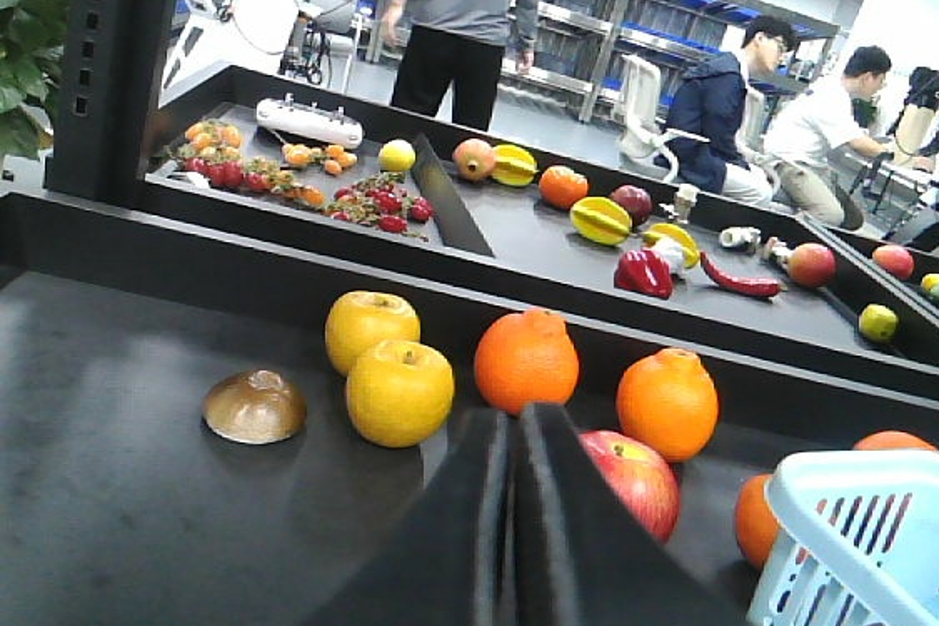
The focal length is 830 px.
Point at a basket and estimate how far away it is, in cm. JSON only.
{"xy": [866, 560], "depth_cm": 39.4}
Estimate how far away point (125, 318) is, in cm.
68.9
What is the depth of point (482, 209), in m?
1.323
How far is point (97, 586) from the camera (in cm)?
42.8
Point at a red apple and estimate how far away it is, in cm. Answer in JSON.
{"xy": [629, 478], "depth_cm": 54.8}
